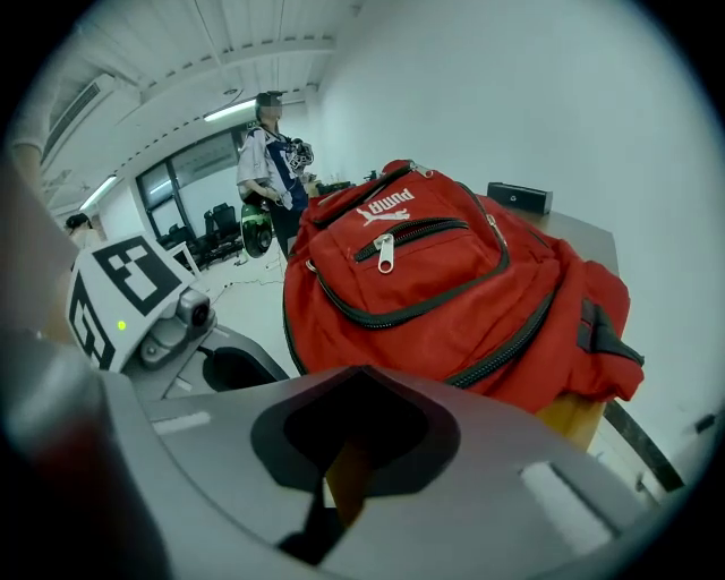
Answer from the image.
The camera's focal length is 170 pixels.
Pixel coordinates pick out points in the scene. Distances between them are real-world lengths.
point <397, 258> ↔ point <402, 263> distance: 0.6 cm.
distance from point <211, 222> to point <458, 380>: 452.3 cm.
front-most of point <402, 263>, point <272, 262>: Point <402, 263>.
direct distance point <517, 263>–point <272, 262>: 261.5 cm.
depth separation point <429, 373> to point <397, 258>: 4.7 cm.
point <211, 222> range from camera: 282.1 cm.
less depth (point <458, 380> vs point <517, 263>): Point <458, 380>.
